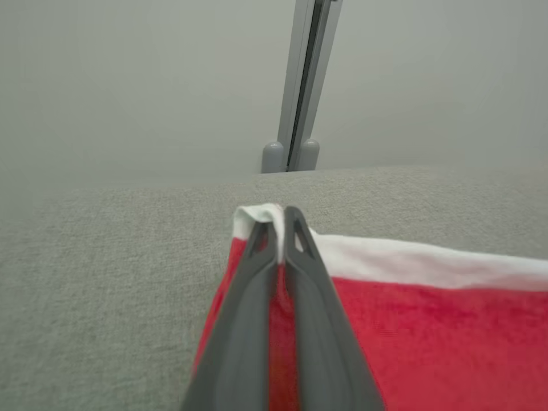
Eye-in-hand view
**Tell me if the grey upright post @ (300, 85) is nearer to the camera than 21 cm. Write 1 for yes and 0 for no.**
0

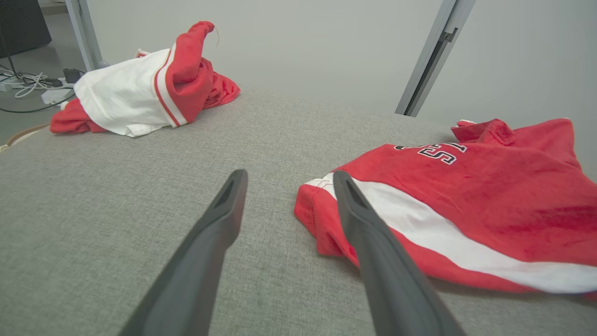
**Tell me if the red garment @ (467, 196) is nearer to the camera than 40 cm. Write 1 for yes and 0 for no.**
1

